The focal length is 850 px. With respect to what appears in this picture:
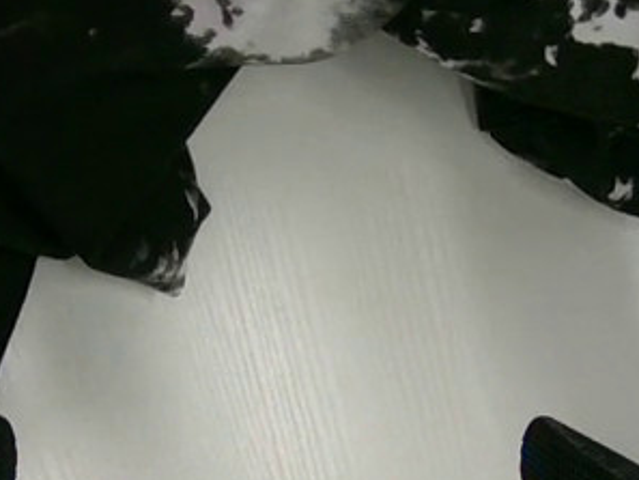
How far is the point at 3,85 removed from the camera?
0.878 feet

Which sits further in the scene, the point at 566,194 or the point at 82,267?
the point at 566,194

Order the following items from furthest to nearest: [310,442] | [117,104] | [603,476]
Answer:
[310,442] → [117,104] → [603,476]

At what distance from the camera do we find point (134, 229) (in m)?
0.30

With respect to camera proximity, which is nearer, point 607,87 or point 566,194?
point 607,87

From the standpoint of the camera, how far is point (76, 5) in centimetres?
26.8

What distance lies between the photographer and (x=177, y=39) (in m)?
0.27

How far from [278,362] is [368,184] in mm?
91

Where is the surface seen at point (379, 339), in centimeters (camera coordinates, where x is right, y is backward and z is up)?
(2.7, -38.3, -4.5)

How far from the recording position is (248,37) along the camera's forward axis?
0.28 metres

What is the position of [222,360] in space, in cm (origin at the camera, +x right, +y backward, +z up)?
(-4.1, -34.9, -5.1)

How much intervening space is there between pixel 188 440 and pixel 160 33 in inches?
6.36

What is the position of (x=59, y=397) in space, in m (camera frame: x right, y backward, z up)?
(-0.101, -0.319, -0.061)

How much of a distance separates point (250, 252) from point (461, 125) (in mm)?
124

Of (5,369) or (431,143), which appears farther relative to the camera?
(431,143)

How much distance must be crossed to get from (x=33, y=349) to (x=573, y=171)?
254 mm

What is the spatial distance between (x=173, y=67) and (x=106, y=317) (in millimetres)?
108

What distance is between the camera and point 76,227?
0.29m

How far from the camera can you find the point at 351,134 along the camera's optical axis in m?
0.38

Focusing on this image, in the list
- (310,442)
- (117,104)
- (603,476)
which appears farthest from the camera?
(310,442)

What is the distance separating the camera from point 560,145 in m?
0.40

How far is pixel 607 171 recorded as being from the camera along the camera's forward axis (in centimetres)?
40.1
